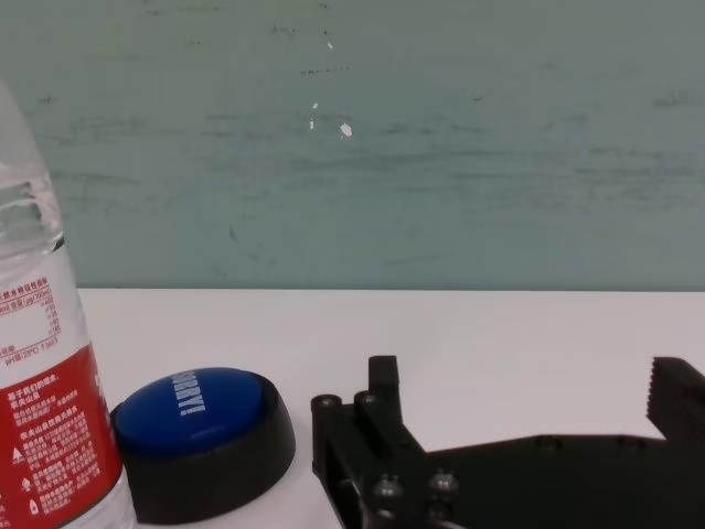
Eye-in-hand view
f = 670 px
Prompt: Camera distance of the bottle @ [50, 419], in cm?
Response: I'd estimate 21.6 cm.

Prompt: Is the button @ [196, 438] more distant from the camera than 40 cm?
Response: Nope.

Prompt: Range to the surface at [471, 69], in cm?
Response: The surface at [471, 69] sits about 44.8 cm away.

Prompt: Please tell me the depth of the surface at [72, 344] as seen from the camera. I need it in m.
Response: Its depth is about 0.223 m.

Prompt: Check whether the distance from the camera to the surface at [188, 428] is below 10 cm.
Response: Nope.

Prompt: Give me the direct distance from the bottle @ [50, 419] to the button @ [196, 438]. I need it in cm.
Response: I'd say 7.1 cm.

